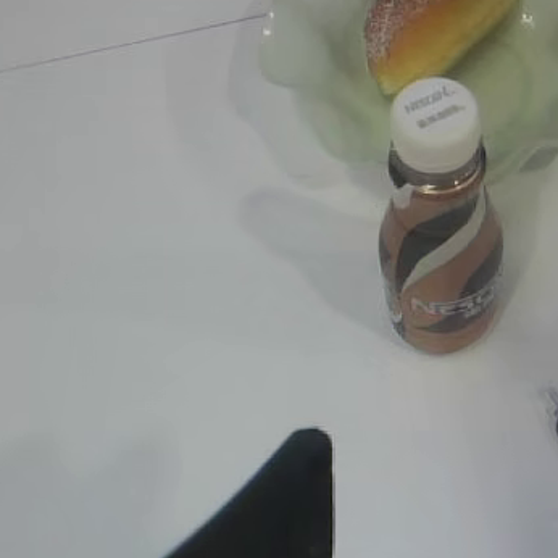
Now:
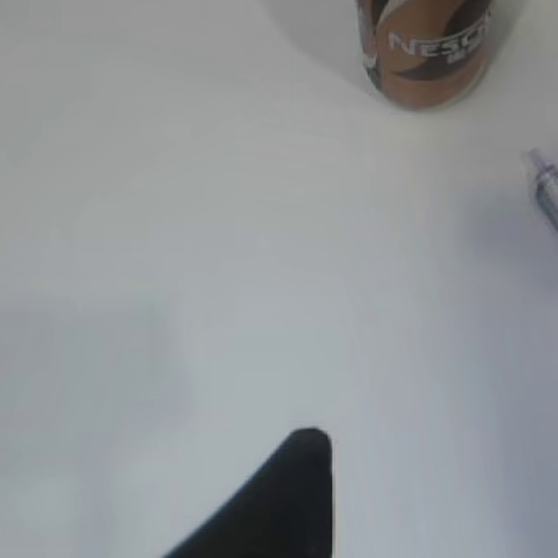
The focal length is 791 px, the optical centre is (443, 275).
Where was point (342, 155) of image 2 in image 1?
[372, 402]
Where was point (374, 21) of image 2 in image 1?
[398, 289]
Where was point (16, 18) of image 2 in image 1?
[80, 298]
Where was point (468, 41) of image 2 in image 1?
[482, 299]
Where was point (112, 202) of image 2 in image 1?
[159, 462]
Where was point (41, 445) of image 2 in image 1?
out of view
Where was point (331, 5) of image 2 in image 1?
[358, 267]
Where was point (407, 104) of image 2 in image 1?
[430, 351]
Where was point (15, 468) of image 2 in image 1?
out of view
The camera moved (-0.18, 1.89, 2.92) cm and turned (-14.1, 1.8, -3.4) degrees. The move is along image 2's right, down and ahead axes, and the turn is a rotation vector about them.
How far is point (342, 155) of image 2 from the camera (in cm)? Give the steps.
In image 1: (372, 402)
Lens distortion: small
Without the rotation = (372, 402) rotated by (14.1, -1.8, 3.4) degrees = (346, 201)
Shift in y = 201 - 155 = 46 px
Pixels from centre = 201 - 275 = -74 px
Depth = (focal length * move down - pixels from centre * move ahead) / shift = (791 * 1.89 - (-74) * 2.92) / 46 = (1494.99 - (-216.08)) / 46 = 1711.07 / 46 = 37.2 cm
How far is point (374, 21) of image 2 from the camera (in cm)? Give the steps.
In image 1: (398, 289)
Lens distortion: small
Without the rotation = (398, 289) rotated by (14.1, -1.8, 3.4) degrees = (376, 87)
Shift in y = 87 - 21 = 66 px
Pixels from centre = 87 - 275 = -188 px
Depth = (focal length * move down - pixels from centre * move ahead) / shift = (791 * 1.89 - (-188) * 2.92) / 66 = (1494.99 - (-548.96)) / 66 = 2043.95 / 66 = 31.0 cm
